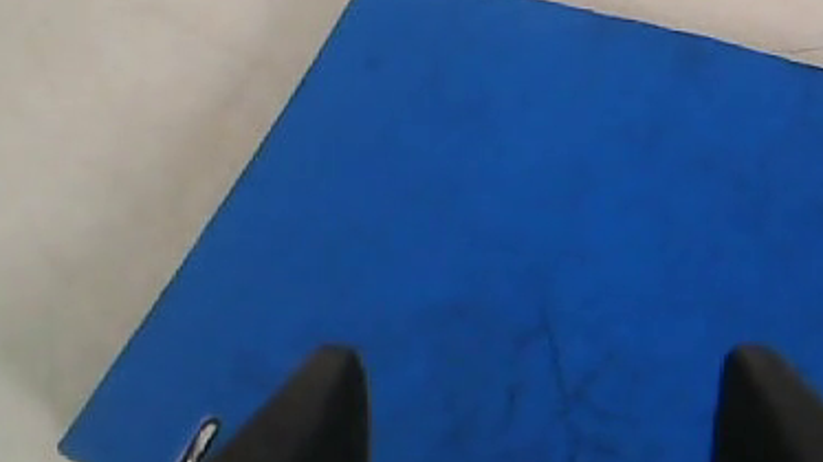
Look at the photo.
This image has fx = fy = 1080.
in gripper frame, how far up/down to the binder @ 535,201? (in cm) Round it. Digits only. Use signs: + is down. 4
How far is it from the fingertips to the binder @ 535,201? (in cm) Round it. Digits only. 14
